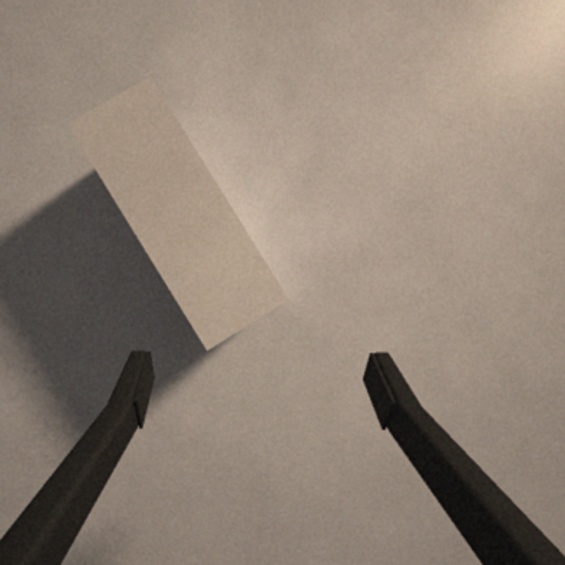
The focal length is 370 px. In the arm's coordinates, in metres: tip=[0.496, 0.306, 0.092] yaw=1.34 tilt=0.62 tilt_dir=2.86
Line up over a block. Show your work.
Block: pixel (178, 212)
Where the gripper would land if lowered vertically: (243, 342)
Offset right in the image: about -0.033 m
Offset up in the image: about 0.060 m
Image right, in the arm's axes = (cos(yaw), sin(yaw)) = (cos(1.34), sin(1.34)) = (0.229, 0.973)
Image up, in the arm's axes = (-sin(yaw), cos(yaw)) = (-0.973, 0.229)
Move = offset right * image right + offset up * image up = -0.033 * (0.229, 0.973) + 0.060 * (-0.973, 0.229) = (-0.066, -0.018) m
New position = tip + move = (0.496, 0.306) + (-0.066, -0.018) = (0.430, 0.288) m
Distance to move = sqrt((-0.066)^2 + (-0.018)^2) = 0.068 m
Already lined up (within 0.02 m)? 0.068 >= 0.02, so no
